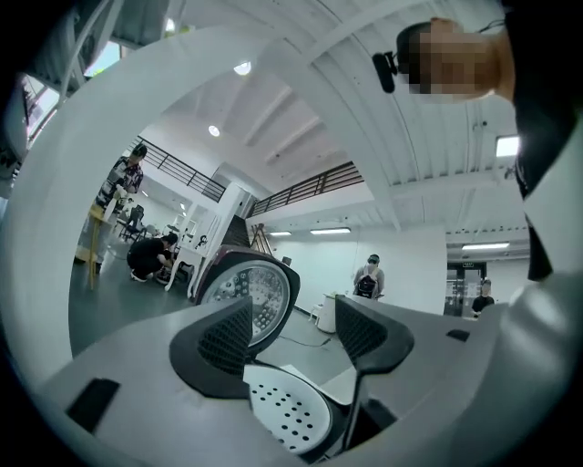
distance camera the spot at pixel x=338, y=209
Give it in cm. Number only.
264.1
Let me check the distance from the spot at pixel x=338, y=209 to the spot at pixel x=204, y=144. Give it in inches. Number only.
264.4
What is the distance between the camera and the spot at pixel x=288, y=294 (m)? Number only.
0.359
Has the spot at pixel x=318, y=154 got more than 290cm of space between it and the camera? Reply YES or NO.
YES
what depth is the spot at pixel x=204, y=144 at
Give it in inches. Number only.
201.0
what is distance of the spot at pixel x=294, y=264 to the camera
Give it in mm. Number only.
4520
